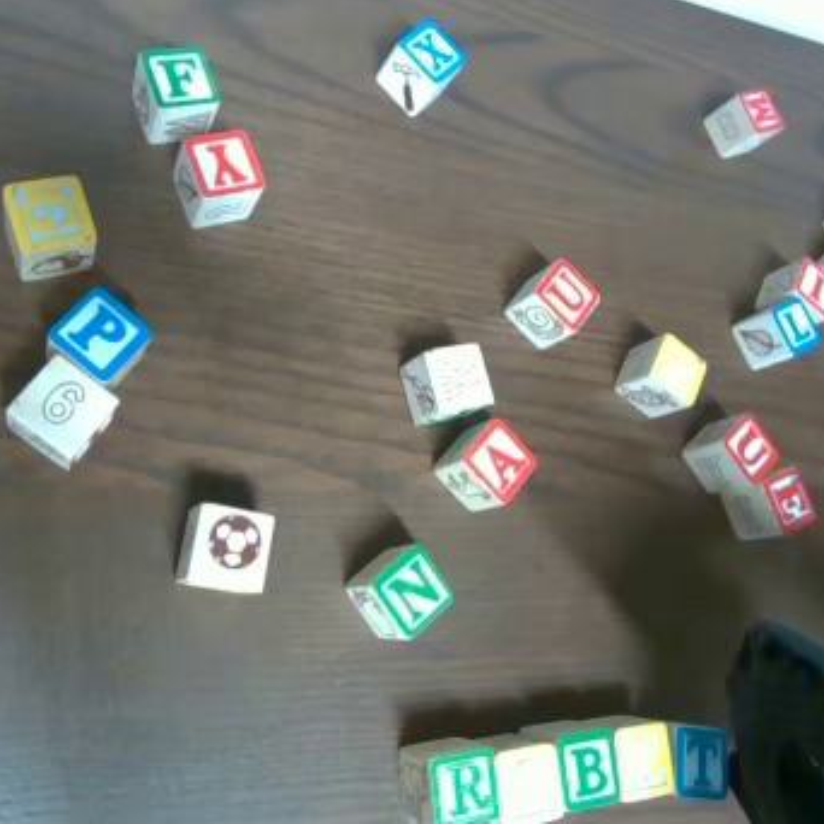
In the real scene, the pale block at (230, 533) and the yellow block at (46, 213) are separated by 0.147 m, point to point.
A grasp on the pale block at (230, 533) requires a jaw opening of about 0.033 m.
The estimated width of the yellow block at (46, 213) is 0.030 m.
